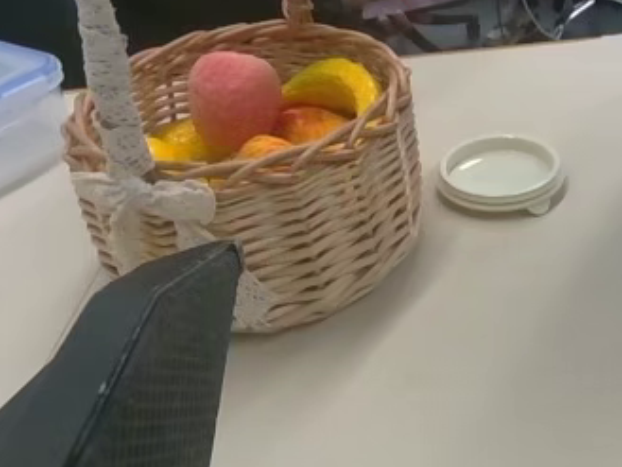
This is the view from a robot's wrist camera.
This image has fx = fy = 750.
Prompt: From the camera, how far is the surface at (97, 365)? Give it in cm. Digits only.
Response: 7.0

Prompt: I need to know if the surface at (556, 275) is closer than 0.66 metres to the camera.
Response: yes

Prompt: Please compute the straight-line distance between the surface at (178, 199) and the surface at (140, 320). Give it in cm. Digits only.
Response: 27.4

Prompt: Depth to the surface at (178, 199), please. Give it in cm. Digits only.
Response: 34.5

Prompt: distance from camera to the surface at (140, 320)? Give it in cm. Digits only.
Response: 7.6

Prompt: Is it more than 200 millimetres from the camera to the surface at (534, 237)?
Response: yes

